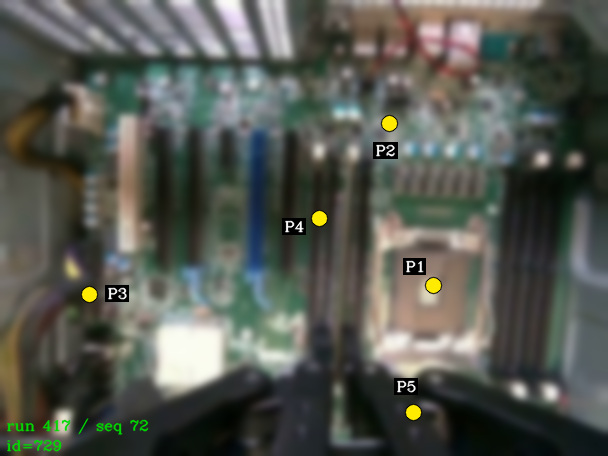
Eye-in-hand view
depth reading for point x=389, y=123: 24.0 centimetres
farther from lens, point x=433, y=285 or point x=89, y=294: point x=433, y=285
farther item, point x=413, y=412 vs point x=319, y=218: point x=319, y=218
